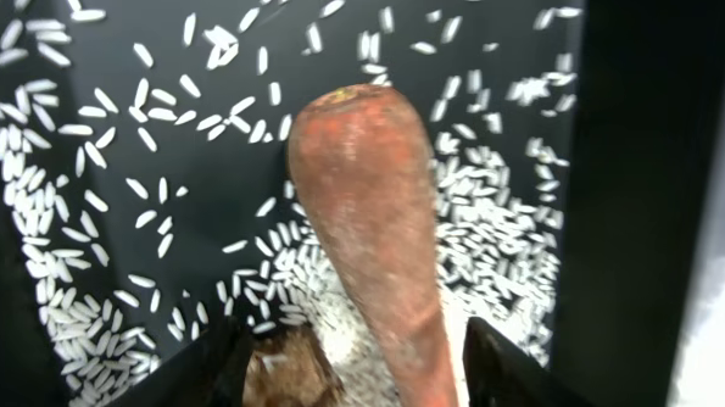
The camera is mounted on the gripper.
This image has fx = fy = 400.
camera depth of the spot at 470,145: 12.9 centimetres
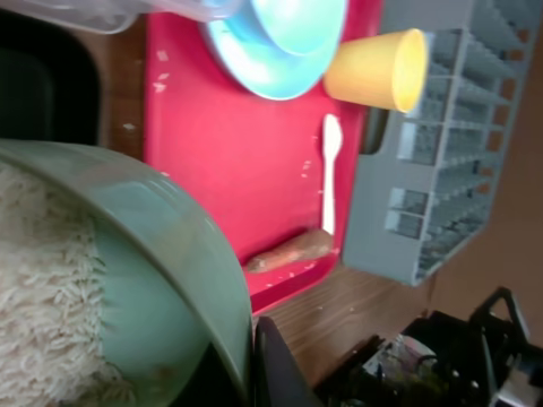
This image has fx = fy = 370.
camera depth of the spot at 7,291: 10.1 centimetres
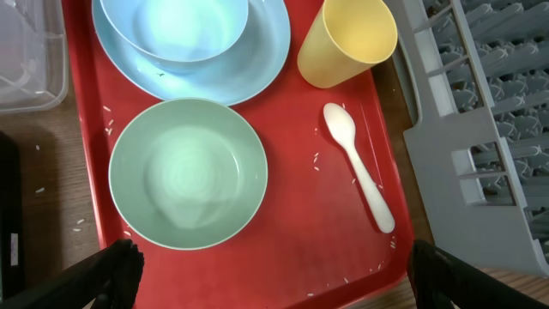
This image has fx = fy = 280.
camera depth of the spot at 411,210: 33.2 centimetres
